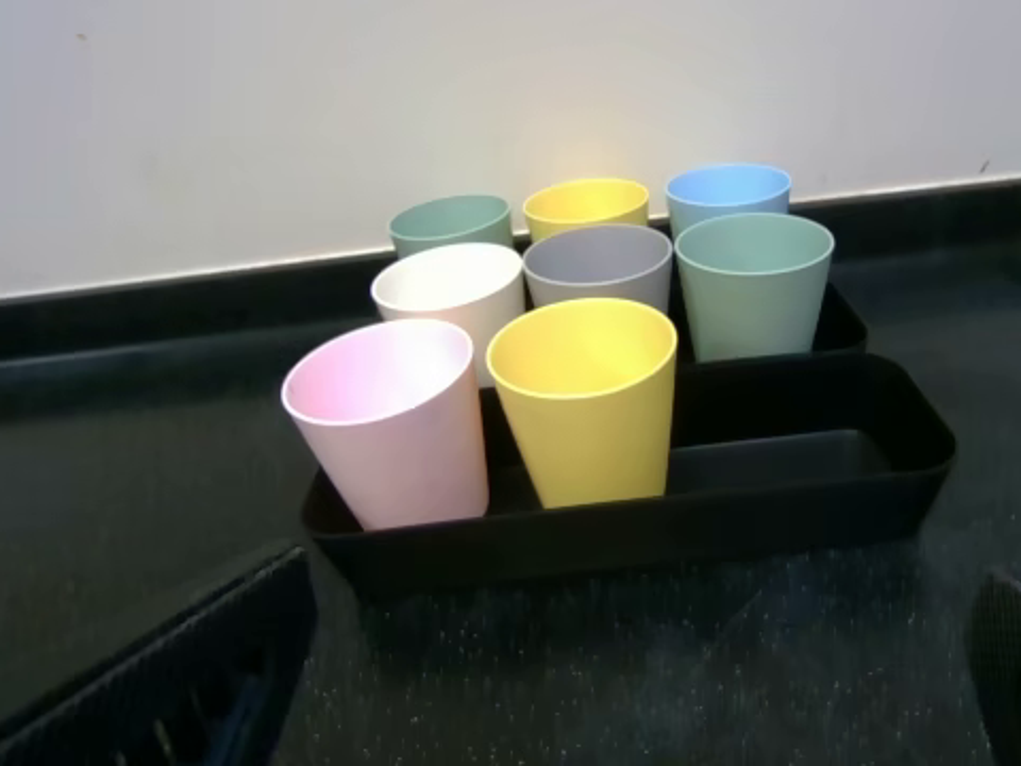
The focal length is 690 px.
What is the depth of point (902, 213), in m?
0.478
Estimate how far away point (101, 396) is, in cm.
45.6
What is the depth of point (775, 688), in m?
0.239
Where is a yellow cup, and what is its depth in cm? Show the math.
Location: (583, 354)
Opposite edges: (576, 302), (600, 500)
Span in the image = √((600 - 576)² + (500 - 302)²) = 199 px
Real span ≈ 8.4 cm
Distance = focal length × real span / span in the image = 690 × 8.4 / 199 = 29.1 cm
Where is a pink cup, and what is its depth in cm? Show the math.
Location: (379, 390)
Opposite edges: (371, 326), (397, 526)
Span in the image = √((397 - 371)² + (526 - 326)²) = 202 px
Real span ≈ 8.5 cm
Distance = focal length × real span / span in the image = 690 × 8.5 / 202 = 29.0 cm
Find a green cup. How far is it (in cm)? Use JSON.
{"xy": [754, 256], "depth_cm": 36.6}
